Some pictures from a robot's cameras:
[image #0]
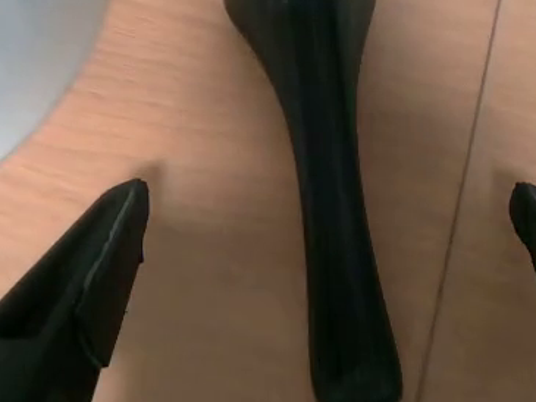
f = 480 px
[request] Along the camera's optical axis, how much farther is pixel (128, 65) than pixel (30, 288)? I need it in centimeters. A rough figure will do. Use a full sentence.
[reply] The range offset of pixel (128, 65) beyond pixel (30, 288) is 7cm.
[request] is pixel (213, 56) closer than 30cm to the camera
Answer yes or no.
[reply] yes
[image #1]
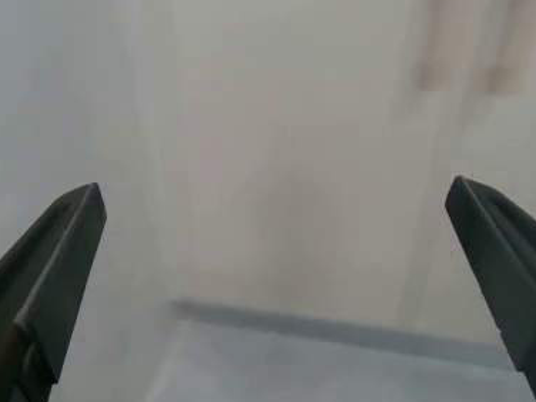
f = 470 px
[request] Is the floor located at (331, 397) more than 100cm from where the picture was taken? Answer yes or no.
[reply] no
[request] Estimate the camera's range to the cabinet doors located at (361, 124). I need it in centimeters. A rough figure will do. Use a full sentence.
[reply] The z-distance from the camera to the cabinet doors located at (361, 124) is 62cm.
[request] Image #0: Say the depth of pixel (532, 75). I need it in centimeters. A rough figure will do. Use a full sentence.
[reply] The camera sees pixel (532, 75) at a depth of 15cm.
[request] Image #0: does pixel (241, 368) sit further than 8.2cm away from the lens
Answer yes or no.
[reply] yes
